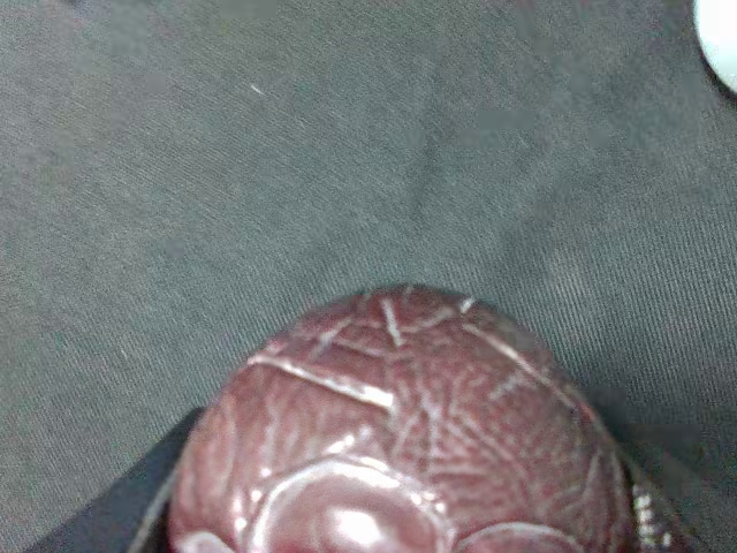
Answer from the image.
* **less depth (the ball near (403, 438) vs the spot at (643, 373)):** ball near (403, 438)
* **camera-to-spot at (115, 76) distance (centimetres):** 26
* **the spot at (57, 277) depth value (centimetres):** 28
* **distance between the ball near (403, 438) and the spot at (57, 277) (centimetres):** 24
